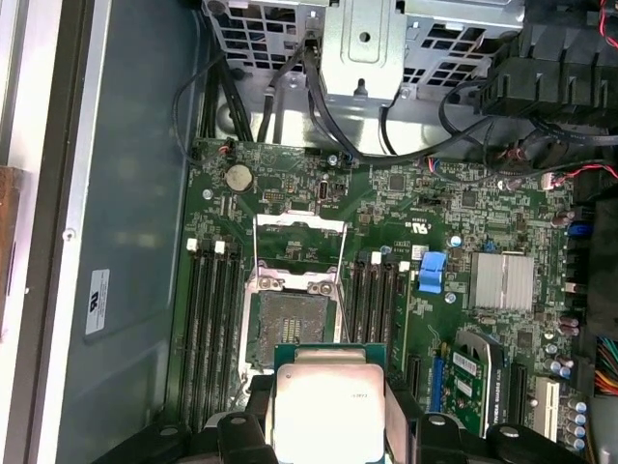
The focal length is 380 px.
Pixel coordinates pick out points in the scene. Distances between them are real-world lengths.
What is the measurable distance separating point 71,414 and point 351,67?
0.741 feet

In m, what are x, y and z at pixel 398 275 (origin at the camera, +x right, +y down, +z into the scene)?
(0.069, 0.029, 0.290)

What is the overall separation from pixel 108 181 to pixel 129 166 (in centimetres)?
2.4

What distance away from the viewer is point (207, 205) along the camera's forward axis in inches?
11.69

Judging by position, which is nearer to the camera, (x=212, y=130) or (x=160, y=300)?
(x=160, y=300)

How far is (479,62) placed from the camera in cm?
27.0

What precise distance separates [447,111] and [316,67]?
0.464 feet

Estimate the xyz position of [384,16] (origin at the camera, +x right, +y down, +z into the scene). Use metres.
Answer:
(0.046, -0.129, 0.223)

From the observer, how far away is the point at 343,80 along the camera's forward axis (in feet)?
0.725

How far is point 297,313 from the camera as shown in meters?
0.290

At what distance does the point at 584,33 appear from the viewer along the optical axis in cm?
22.9

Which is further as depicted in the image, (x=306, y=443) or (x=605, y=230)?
(x=605, y=230)

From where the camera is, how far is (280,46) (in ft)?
0.900

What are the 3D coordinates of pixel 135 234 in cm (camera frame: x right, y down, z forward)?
(-9.8, -0.1, 21.8)

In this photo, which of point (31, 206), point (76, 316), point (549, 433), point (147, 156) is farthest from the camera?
point (31, 206)

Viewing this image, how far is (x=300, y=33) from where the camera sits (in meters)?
0.254

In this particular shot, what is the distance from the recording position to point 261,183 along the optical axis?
299mm

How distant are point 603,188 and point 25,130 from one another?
457 mm

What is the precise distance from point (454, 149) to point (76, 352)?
0.293 m

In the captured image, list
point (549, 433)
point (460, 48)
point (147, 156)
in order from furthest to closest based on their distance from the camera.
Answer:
point (549, 433)
point (460, 48)
point (147, 156)

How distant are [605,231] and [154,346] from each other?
1.066 ft

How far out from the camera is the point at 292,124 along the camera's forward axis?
12.46 inches
